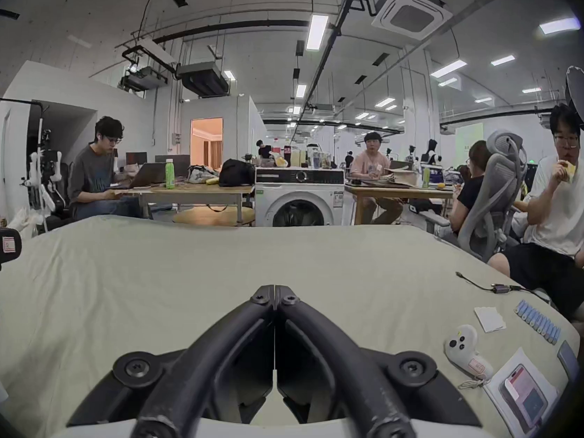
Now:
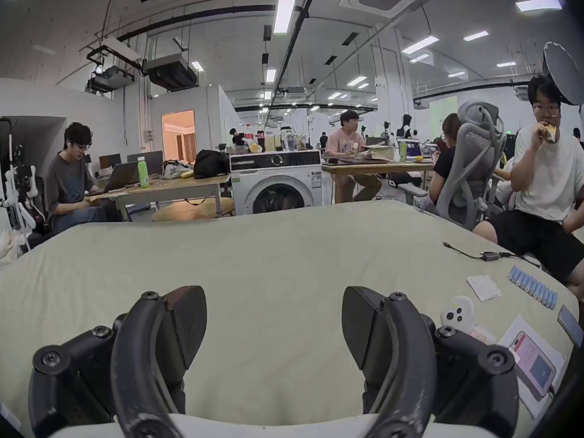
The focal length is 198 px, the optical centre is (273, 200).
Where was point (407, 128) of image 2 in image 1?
[432, 154]
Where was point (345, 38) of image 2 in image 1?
[375, 59]
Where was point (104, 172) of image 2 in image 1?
[130, 168]
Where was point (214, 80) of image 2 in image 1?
[245, 91]
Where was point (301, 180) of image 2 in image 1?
[323, 198]
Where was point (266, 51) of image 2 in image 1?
[297, 66]
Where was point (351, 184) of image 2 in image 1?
[372, 206]
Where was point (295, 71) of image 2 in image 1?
[325, 88]
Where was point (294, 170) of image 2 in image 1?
[317, 187]
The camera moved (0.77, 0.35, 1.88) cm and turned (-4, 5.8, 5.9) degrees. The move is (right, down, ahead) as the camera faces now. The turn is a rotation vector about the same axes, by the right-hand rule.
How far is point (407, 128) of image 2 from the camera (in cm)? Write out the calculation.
Same point in image 1: (432, 154)
Lens distortion: too large to triangulate
Estimated depth ≈ 331.6 cm
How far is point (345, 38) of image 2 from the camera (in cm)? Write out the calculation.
Same point in image 1: (375, 59)
Lens distortion: too large to triangulate
Estimated depth ≈ 546.7 cm
